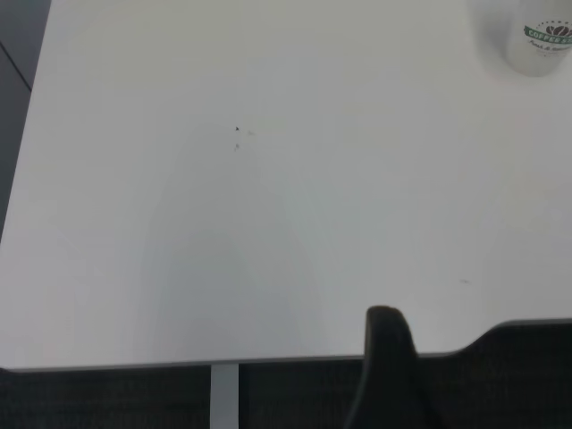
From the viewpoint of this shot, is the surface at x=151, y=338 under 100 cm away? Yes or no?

Yes

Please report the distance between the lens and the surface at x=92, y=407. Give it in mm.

1219 mm

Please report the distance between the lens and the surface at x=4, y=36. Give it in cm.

104.4 cm

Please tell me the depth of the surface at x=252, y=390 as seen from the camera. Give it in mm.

1221 mm

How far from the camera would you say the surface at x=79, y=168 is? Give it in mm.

545 mm

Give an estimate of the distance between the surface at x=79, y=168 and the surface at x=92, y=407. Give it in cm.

85.1 cm

